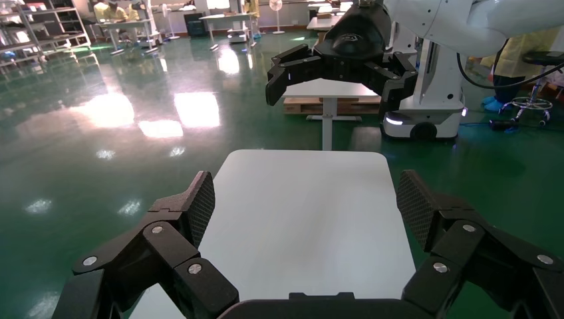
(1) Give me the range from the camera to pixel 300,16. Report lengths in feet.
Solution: 17.8 feet.
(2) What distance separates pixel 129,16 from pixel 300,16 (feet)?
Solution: 10.2 feet.
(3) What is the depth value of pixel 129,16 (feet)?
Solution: 17.0 feet.
